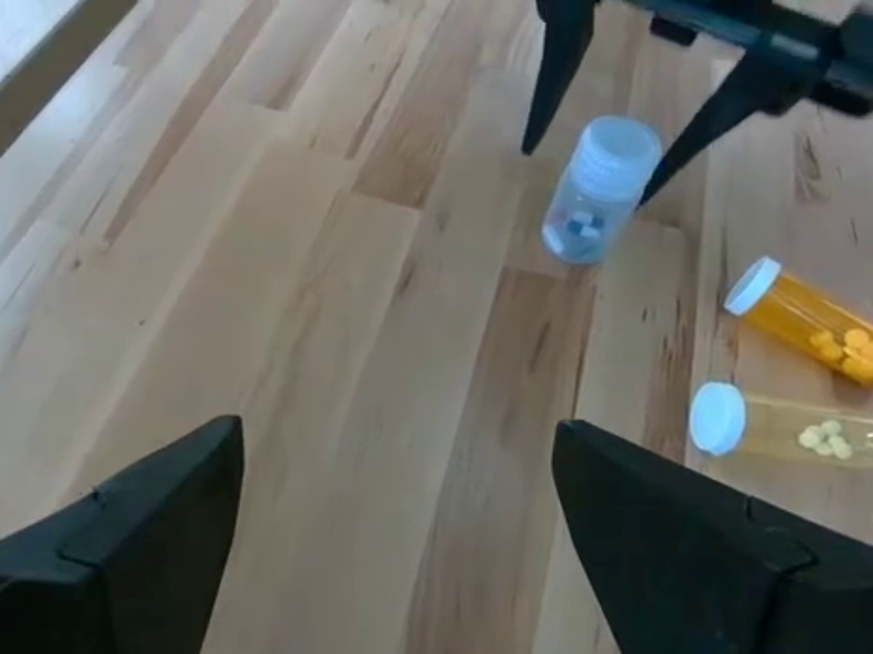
A horizontal line sweeps up the photo from the bottom edge. Which of the yellow bottle at column 784, row 306 or the white cap at column 720, row 409 does it touch first?
The white cap
If the gripper's shell got scuffed by the yellow bottle at column 784, row 306, which side, left or right in the camera's view, would the scuff most likely be on?
Right
From the viewpoint of someone looking back toward the camera, is the yellow bottle at column 784, row 306 on their left or right?
Left
